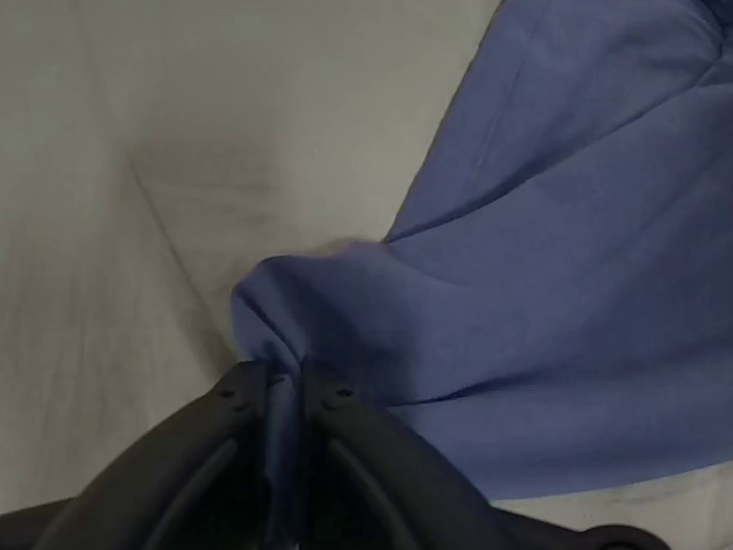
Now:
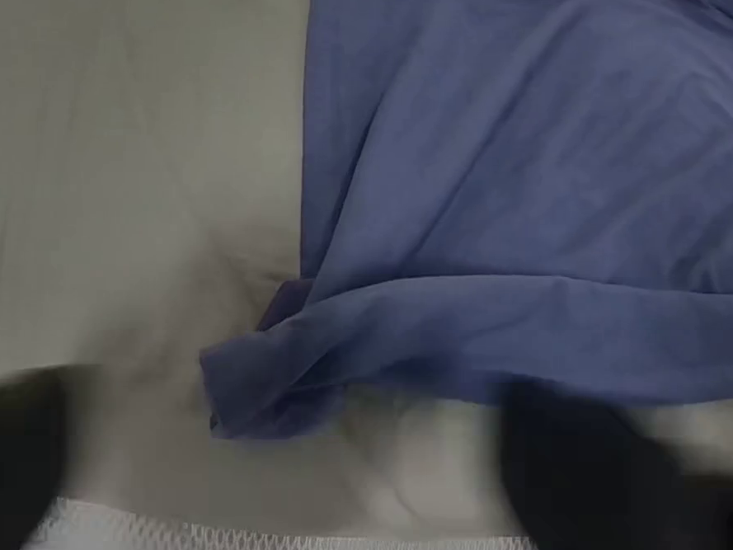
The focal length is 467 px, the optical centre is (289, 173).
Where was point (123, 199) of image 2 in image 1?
[42, 209]
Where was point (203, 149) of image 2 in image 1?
[161, 126]
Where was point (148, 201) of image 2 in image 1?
[78, 214]
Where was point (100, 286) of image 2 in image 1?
[15, 354]
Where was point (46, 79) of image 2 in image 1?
out of view
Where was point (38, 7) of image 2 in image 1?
out of view
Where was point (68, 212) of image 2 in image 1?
out of view
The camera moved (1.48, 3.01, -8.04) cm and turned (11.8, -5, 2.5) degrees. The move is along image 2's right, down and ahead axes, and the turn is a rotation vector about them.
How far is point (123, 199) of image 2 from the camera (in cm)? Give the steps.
Same point in image 1: (42, 209)
Lens distortion: too large to triangulate
Estimated depth ≈ 21.6 cm
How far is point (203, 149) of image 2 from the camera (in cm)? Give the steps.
Same point in image 1: (161, 126)
Lens distortion: small
Corrected for the turn = (161, 126) rotated by (-11.8, 5, -2.5) degrees = (204, 227)
Shift in y = 227 − 149 = 78 px
Pixels from centre = 227 − 173 = 54 px
Depth = (focal length × move down − pixels from centre × move ahead) ÷ shift = (467 × 3.01 − 54 × (-8.04)) ÷ 78 = (1405.67 − (-434.16)) ÷ 78 = 1839.83 ÷ 78 = 23.6 cm
